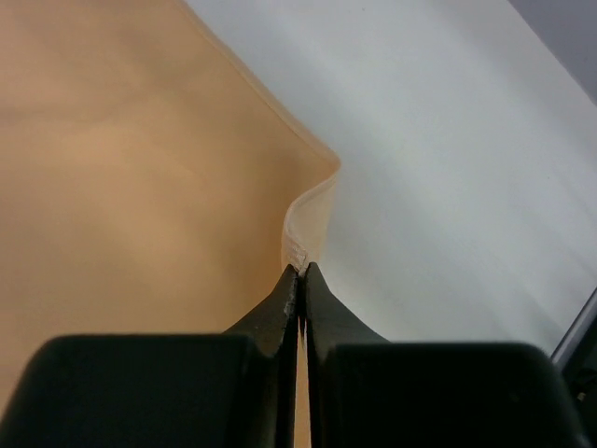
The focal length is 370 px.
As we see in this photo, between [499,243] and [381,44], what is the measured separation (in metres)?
0.18

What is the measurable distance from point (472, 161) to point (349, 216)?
4.63 inches

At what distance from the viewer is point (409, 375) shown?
3.2cm

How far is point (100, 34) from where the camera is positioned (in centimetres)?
23.1

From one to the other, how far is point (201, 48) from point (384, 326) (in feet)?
0.73

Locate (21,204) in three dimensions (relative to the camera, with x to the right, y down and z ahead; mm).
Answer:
(-155, -12, 199)

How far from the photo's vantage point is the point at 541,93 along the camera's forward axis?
1.061 feet

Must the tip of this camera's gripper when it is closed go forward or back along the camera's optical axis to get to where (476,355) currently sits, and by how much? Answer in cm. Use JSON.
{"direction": "back", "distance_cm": 11.6}

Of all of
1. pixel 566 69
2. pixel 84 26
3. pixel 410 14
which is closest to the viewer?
pixel 84 26

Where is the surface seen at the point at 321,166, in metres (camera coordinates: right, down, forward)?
(0.012, -0.040, 0.251)

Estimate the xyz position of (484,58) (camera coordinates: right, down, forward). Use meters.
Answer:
(0.157, -0.145, 0.314)

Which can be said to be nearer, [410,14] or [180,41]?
[180,41]

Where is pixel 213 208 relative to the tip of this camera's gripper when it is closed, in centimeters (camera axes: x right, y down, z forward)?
(-5.4, -2.9, 7.5)

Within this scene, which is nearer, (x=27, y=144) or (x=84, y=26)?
(x=27, y=144)

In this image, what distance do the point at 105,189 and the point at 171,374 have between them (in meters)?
0.21

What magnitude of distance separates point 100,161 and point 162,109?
50 mm

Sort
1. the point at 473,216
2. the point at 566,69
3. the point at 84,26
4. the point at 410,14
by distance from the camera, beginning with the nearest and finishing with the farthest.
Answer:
the point at 84,26
the point at 473,216
the point at 410,14
the point at 566,69

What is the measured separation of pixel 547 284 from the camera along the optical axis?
0.921 ft

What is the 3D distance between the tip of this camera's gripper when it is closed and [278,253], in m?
0.08

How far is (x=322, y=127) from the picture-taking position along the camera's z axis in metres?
0.26

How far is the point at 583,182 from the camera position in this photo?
31.4 centimetres

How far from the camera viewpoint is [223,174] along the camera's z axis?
23.1 cm

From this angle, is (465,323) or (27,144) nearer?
(27,144)

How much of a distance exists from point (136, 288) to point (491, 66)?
32.8cm

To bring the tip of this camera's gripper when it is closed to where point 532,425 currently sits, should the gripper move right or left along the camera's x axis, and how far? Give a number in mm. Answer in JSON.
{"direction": "right", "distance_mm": 20}

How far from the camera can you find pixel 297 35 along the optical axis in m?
0.27

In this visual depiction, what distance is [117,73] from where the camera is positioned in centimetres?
22.9
